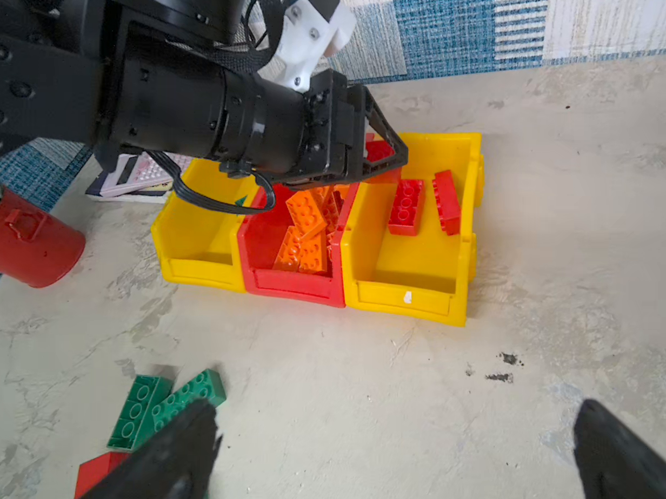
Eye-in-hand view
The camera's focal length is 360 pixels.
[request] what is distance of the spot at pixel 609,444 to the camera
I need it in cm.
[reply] It's roughly 7.3 cm from the lens.
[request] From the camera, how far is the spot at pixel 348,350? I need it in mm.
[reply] It's about 384 mm away.
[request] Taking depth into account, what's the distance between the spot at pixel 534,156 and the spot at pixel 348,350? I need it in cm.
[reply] Approximately 30.5 cm.
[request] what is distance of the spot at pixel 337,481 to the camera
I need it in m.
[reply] The depth is 0.333 m.
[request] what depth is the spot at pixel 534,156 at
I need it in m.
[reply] It's about 0.404 m away.
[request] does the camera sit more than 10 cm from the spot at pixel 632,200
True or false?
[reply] True.
